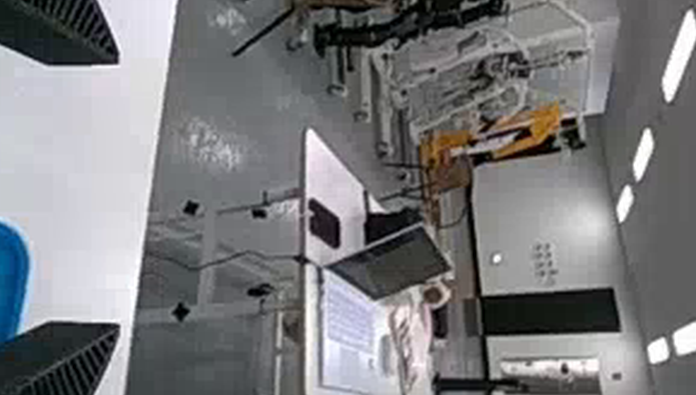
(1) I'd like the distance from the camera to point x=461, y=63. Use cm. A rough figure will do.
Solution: 522cm.
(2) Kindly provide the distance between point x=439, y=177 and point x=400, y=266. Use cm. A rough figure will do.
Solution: 355cm.
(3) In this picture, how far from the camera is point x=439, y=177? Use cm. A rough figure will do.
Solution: 470cm.
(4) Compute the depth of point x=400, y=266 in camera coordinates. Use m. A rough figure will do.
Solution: 1.24m.
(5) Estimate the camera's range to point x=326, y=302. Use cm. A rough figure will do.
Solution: 110cm.
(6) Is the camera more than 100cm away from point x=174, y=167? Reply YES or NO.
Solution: YES.
